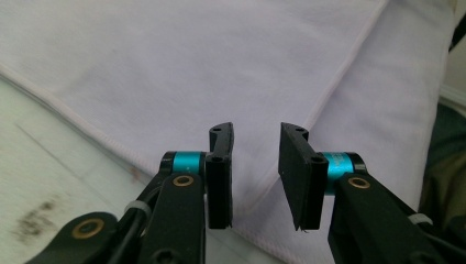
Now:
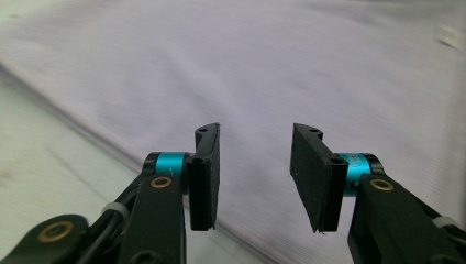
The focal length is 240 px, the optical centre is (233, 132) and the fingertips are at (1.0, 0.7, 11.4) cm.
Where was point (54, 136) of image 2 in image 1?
[24, 113]
